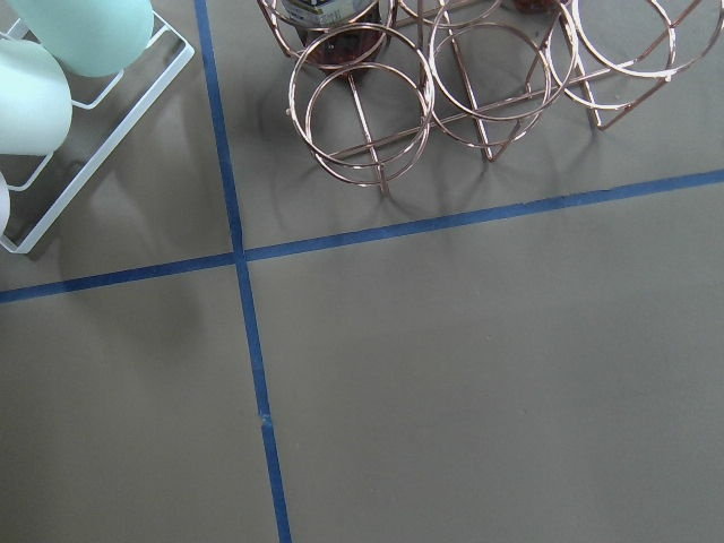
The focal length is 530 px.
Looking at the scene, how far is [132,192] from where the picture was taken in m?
0.44

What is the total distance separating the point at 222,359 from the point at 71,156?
0.21m

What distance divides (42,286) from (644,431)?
504mm

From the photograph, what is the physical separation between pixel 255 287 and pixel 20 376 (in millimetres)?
215

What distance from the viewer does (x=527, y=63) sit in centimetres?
41.8

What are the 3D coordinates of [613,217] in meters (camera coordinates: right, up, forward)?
(0.197, 0.045, 0.413)

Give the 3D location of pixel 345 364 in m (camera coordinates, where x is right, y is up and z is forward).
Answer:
(-0.014, -0.073, 0.425)

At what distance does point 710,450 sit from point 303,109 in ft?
1.37

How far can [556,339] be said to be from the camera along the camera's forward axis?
414 mm

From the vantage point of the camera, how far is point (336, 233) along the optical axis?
0.43 m

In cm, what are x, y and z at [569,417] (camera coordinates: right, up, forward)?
(16.2, -11.3, 41.3)

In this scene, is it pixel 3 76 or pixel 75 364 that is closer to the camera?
pixel 3 76

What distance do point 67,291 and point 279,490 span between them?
9.58 inches

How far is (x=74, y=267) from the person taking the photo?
0.44 metres

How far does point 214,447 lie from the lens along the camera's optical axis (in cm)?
43.2

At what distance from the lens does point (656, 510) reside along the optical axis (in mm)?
407

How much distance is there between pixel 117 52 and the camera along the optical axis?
0.34 metres

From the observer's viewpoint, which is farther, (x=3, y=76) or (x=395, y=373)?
(x=395, y=373)

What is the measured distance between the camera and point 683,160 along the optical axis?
409mm

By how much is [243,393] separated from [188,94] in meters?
0.25
